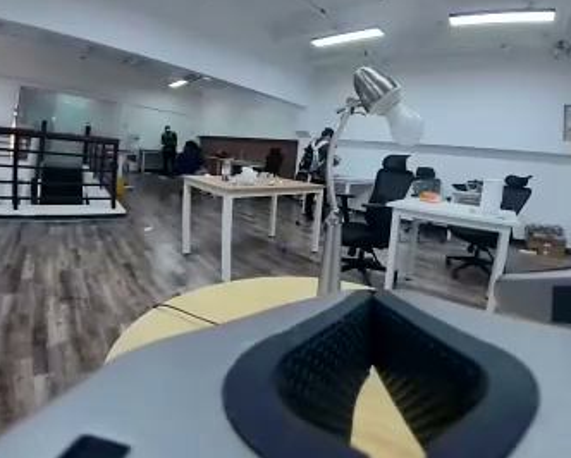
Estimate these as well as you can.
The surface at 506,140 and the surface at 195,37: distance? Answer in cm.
514.7 centimeters
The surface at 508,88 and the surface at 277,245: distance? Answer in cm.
414.7 centimeters
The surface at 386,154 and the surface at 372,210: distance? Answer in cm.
266.4 centimeters
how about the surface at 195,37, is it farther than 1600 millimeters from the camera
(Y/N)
Y
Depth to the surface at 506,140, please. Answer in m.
2.825 meters
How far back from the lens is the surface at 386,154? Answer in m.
4.385 meters
